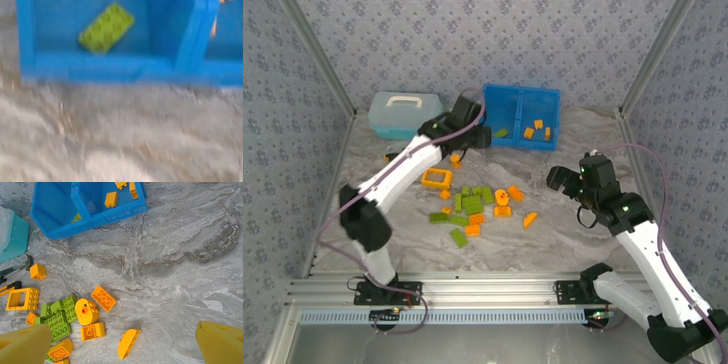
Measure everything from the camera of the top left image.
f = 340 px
**In terms of distance to the camera, which is greater: the blue tray seen at (107, 68) or the single lime green brick seen at (107, 27)?**
the single lime green brick

**need width of the single lime green brick seen at (107, 27)
A rough figure will do.**
around 4 cm

**Quick one: depth of the marble table seen at (174, 164)? A rough figure will do.**
around 35 cm

**Estimate the distance that separates the blue tray seen at (107, 68) and the single lime green brick seen at (107, 27). A rough figure will do.**
around 8 cm

